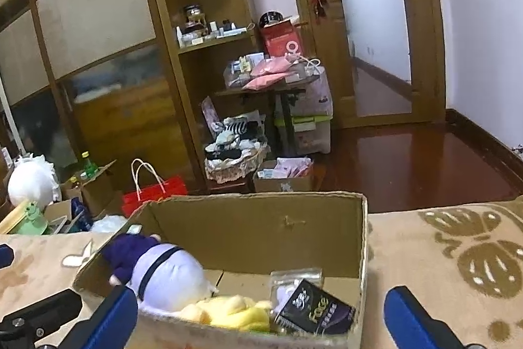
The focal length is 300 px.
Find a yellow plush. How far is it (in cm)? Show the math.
Pixel: (228, 311)
Edge pixels: (189, 304), (269, 317)
Size in the image = √((269 - 189)² + (317 - 304)²) = 81 px
Physical size ≈ 6.6 cm
Depth = focal length · physical size / size in the image = 300 · 6.6 / 81 = 24.4 cm
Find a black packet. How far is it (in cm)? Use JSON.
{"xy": [315, 311], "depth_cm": 24.7}
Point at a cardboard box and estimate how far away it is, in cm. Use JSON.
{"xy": [241, 239], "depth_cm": 32.4}
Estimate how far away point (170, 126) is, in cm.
138.4
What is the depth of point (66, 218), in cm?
94.5
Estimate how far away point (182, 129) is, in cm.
132.1
